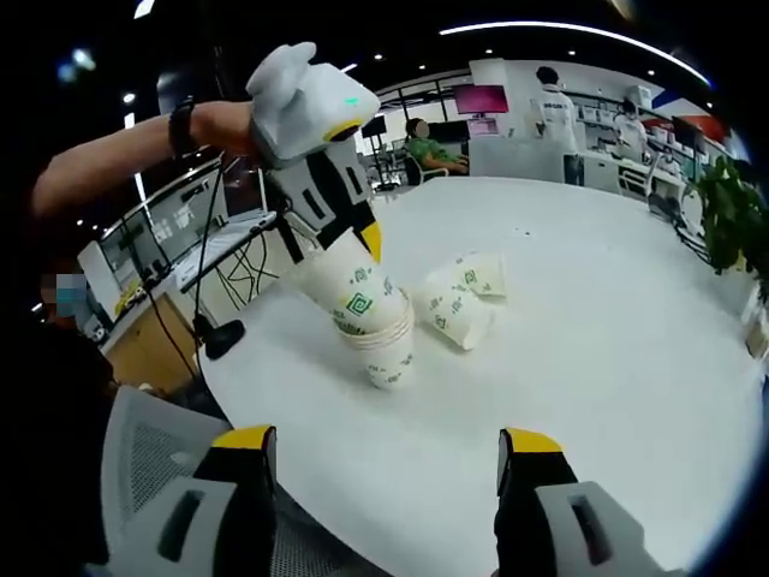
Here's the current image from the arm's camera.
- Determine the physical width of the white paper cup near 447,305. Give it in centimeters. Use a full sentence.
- The white paper cup near 447,305 has a width of 5.9 cm.
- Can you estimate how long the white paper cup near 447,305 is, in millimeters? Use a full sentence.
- The physical length of the white paper cup near 447,305 comes to roughly 94 mm.
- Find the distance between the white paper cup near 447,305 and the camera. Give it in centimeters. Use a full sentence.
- From where the picture was taken, the white paper cup near 447,305 is about 27.7 cm away.
